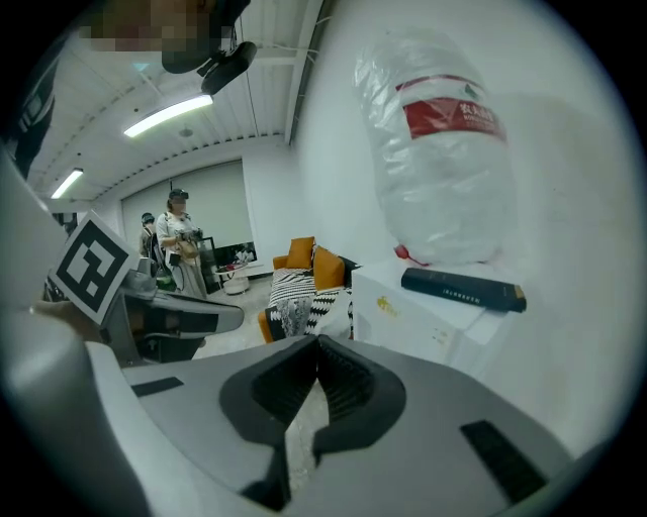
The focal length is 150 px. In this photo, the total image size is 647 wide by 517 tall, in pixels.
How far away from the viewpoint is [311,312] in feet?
2.445

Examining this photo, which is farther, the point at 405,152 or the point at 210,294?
the point at 210,294

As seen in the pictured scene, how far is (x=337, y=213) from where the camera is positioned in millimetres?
1255

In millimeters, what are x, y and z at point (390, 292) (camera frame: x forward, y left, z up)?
(222, -106, -49)

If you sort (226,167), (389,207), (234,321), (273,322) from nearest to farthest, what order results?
(234,321)
(389,207)
(273,322)
(226,167)

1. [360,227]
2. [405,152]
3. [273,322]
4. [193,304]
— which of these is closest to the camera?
[193,304]

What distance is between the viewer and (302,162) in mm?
2135

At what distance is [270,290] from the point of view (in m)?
2.549

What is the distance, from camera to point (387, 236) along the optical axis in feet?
2.253

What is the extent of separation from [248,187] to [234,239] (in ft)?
3.679

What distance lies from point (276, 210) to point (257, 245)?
0.811 meters

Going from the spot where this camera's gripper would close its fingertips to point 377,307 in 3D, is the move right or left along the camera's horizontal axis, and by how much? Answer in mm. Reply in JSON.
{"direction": "right", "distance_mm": 108}

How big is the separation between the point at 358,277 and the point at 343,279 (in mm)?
725

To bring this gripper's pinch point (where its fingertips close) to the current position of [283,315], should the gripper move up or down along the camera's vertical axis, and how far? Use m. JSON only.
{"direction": "down", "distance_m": 0.220}

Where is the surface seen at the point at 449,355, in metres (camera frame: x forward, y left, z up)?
(0.124, -0.142, -0.107)

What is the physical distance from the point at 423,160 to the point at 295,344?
25.4 cm

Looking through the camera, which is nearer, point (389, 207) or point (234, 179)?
point (389, 207)

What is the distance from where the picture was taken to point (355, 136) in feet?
2.437

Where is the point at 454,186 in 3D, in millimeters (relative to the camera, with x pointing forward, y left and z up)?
(144, -165, 93)

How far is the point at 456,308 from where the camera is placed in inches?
5.55

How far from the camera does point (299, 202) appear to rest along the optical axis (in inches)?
113.63

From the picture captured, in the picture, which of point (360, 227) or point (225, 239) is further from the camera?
point (225, 239)

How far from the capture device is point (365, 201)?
0.815m

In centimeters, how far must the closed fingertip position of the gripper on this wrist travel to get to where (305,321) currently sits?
67.6

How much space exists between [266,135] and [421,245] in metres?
3.585

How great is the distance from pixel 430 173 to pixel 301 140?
2.537 metres

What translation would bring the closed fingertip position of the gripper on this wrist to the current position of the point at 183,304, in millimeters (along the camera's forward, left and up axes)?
(1, 119, 13)
